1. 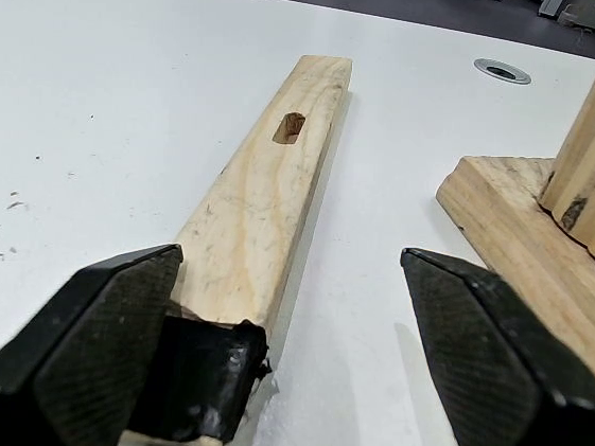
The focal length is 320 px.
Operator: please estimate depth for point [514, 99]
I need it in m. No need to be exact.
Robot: 0.30 m.
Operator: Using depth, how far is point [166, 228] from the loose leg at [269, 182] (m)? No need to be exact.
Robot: 0.05 m.
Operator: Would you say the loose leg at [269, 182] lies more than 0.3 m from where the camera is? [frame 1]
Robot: No.
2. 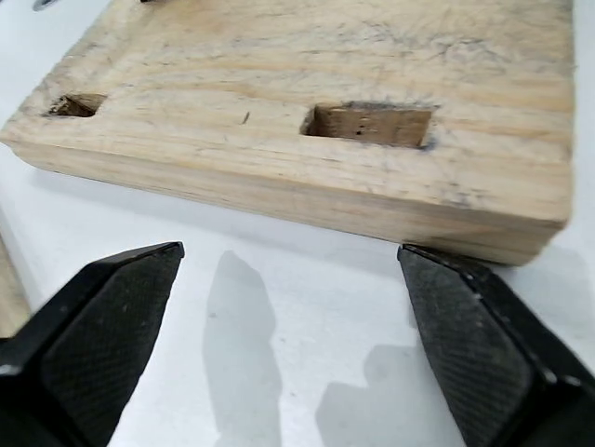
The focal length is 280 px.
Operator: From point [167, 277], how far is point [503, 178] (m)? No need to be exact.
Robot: 0.10 m.
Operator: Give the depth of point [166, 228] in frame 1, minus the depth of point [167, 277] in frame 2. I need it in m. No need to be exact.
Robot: 0.05 m.
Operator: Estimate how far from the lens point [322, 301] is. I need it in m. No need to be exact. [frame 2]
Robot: 0.10 m.
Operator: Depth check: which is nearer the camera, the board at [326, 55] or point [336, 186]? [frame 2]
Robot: Point [336, 186].
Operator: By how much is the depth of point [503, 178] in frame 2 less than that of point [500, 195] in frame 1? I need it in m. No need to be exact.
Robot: 0.07 m.
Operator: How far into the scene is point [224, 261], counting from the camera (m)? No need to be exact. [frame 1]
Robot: 0.10 m.
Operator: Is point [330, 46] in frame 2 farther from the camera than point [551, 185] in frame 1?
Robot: No.
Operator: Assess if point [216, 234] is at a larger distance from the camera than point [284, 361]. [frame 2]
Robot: Yes.
